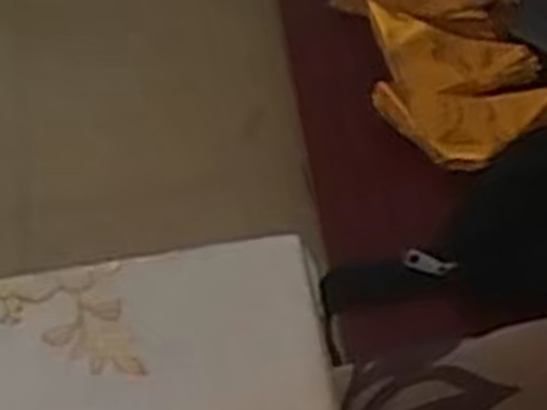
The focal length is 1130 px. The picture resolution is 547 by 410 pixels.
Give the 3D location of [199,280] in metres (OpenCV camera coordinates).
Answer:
(-0.030, 0.032, 0.486)

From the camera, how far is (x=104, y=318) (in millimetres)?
480

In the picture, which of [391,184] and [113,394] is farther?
[391,184]

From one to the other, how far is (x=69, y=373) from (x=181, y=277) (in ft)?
0.193

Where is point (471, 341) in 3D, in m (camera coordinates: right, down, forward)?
(0.112, 0.077, 0.635)

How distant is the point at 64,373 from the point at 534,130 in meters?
0.431

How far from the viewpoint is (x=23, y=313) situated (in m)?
0.485

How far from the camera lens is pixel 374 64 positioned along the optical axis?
0.915 metres

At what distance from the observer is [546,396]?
1.901 feet

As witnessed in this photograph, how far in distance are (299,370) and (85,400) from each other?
0.273 ft

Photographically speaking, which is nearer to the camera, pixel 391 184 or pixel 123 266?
pixel 123 266

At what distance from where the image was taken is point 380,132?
911mm

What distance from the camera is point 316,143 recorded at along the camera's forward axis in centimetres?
88.8

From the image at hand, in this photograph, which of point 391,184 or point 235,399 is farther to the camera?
point 391,184

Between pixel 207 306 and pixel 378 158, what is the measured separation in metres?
0.444

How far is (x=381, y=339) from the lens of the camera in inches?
28.56

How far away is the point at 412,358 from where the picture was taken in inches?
25.04

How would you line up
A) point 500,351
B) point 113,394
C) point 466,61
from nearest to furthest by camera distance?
1. point 113,394
2. point 500,351
3. point 466,61

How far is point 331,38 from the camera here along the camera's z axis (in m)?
0.901

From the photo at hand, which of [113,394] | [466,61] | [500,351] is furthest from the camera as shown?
[466,61]

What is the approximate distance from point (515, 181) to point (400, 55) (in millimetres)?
136

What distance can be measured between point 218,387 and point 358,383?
20.7 centimetres

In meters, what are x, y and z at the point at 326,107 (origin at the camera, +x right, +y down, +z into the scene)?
(0.042, -0.077, 0.895)
